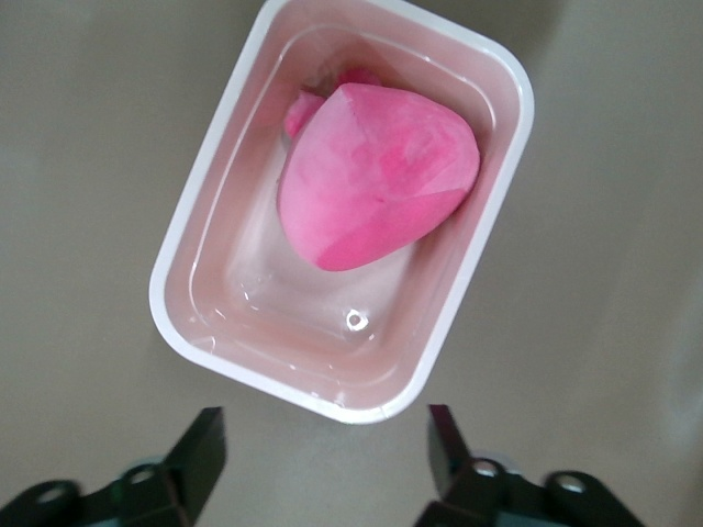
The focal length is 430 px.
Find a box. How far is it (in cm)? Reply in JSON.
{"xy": [343, 345], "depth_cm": 45.8}
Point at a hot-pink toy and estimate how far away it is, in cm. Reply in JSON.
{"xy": [381, 164], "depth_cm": 34.3}
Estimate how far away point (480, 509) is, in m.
0.090
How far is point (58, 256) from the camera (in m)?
0.469
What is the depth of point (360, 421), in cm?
33.6
